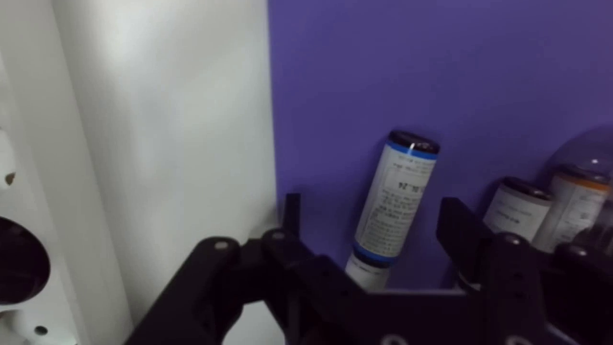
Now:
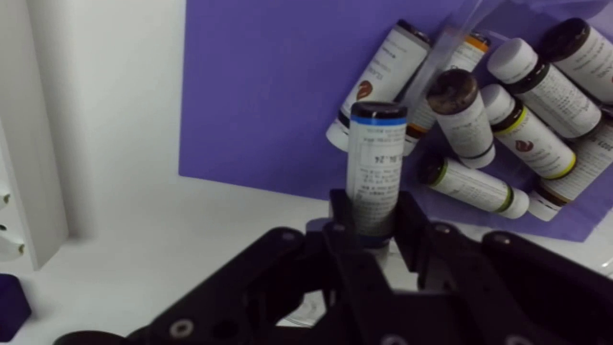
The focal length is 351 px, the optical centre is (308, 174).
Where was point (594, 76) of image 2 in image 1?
out of view
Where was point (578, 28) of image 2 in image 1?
out of view
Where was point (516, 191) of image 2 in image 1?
out of view
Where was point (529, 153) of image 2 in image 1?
out of view
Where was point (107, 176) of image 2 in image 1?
out of view
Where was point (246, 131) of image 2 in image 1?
hidden
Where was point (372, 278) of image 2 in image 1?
on the gripper
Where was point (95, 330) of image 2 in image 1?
out of view
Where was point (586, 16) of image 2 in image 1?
out of view
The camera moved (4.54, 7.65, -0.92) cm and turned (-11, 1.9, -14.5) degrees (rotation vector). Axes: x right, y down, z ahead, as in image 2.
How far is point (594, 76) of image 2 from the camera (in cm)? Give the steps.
Same point in image 1: out of view, so can't triangulate
Depth by eye ≈ 19.5 cm
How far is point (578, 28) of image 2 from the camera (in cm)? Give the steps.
Same point in image 1: out of view, so can't triangulate
Depth by eye ≈ 18.4 cm
